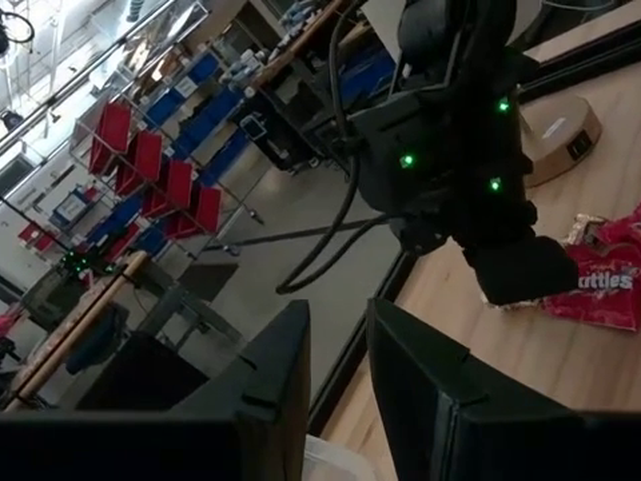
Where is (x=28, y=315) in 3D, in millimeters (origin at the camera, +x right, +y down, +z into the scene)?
(-2486, 642, 3497)

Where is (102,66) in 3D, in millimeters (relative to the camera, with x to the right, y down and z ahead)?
(-2643, -2111, 5053)

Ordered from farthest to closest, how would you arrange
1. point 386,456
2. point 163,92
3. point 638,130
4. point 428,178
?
point 163,92 → point 638,130 → point 386,456 → point 428,178

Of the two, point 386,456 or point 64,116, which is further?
point 64,116

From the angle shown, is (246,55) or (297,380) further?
(246,55)

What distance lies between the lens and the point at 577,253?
40.5 centimetres

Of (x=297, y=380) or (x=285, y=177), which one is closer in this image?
(x=297, y=380)

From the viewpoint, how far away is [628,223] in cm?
38.2

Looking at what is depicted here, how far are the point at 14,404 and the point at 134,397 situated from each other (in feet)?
1.902

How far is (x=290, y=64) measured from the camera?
3550 millimetres

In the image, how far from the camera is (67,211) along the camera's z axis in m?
4.804

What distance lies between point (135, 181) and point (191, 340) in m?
1.455

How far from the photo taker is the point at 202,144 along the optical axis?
4.676 m

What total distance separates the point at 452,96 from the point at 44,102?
229.54 inches

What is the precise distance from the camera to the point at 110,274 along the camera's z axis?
8.561 ft

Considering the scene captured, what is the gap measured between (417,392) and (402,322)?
0.063 feet

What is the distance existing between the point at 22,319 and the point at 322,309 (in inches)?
111.39

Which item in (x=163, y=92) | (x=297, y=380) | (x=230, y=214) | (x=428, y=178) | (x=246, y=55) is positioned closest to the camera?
(x=297, y=380)

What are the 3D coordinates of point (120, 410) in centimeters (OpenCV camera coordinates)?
(-103.3, 88.1, 215.4)

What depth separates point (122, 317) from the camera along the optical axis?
3.278 meters

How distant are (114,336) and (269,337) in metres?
3.470

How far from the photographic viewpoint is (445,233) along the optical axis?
0.354 m

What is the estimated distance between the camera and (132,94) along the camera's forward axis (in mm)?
4954
